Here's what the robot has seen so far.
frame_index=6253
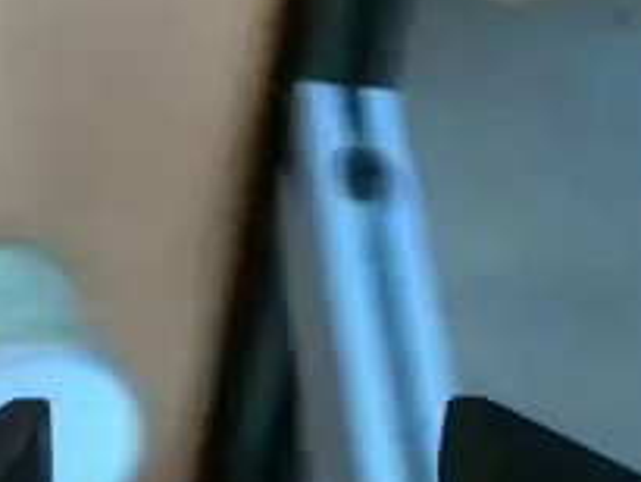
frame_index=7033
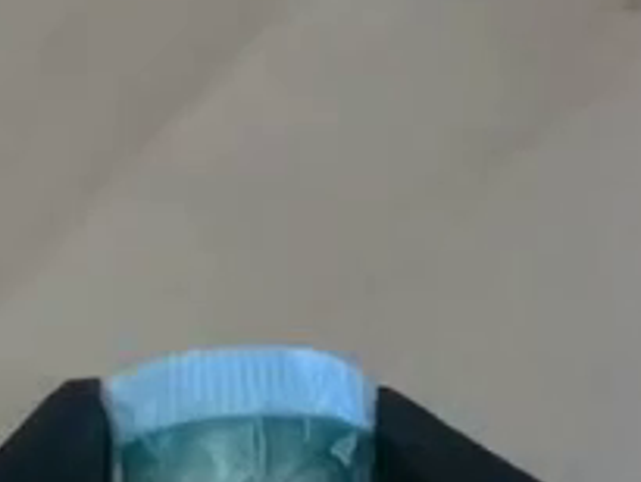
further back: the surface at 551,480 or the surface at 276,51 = surface at 276,51
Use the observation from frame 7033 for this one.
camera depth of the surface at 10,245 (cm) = 14.9
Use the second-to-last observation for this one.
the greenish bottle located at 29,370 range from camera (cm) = 13.2
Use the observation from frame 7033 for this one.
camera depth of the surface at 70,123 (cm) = 16.3
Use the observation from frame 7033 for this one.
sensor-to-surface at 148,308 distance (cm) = 14.6
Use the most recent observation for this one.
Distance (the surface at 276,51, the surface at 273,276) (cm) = 4.5
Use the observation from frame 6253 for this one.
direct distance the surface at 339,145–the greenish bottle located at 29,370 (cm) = 8.1
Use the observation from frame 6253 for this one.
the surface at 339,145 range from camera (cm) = 19.1
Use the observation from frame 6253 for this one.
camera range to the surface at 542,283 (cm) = 114.3
